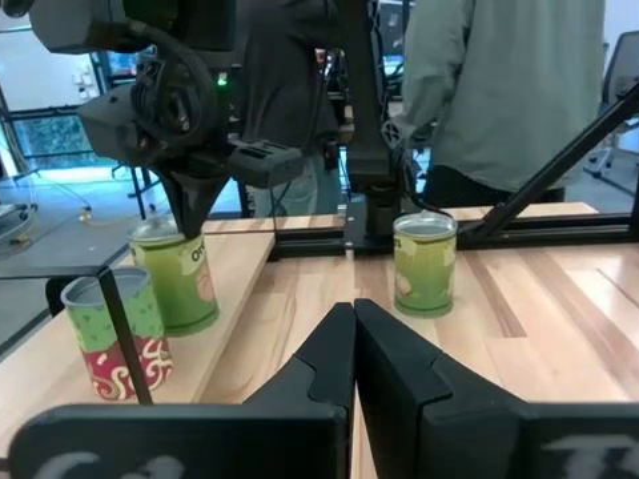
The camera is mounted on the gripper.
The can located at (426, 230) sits 45.6 cm from the camera.
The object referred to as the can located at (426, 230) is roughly 11.6 cm long.
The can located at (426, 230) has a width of 6.2 cm.
